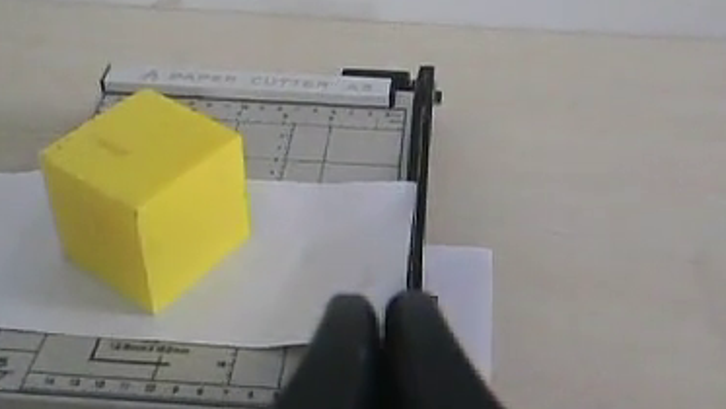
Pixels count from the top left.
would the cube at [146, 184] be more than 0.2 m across no
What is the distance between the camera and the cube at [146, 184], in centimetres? 39.3 cm
